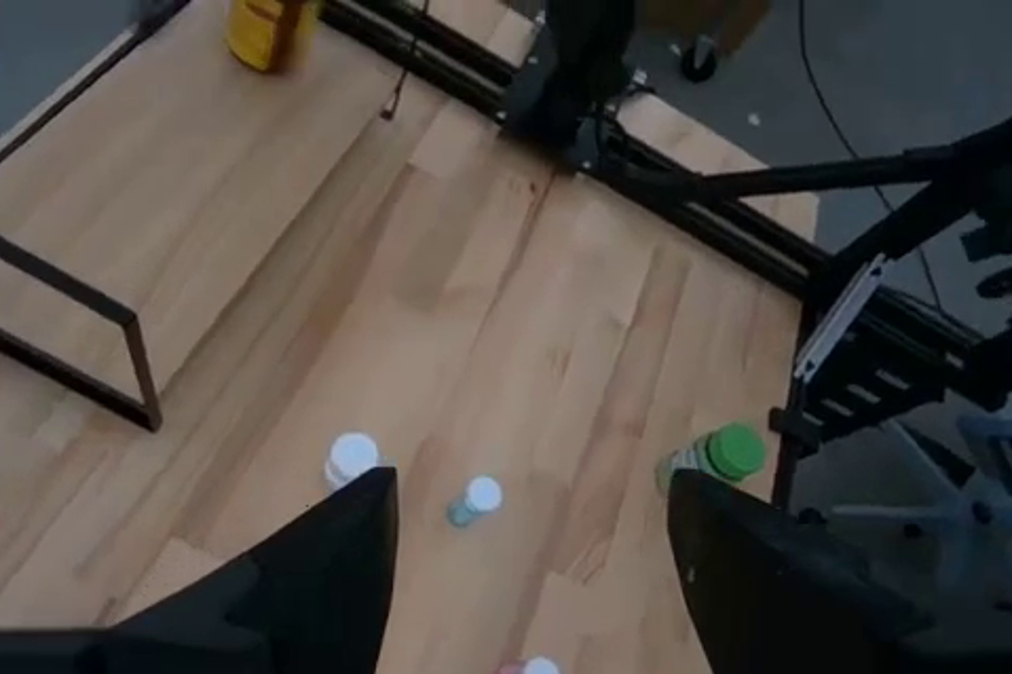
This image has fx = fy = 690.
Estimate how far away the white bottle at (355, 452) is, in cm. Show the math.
Actual size ≈ 4.0 cm
Endpoints: (325, 471), (374, 441)
Apparent size = √((374 - 325)² + (471 - 441)²) = 57 px
Depth = focal length × actual size / apparent size = 690 × 4.0 / 57 = 48.4 cm
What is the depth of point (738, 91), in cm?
243.7
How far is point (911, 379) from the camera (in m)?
0.837
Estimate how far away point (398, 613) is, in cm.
51.5
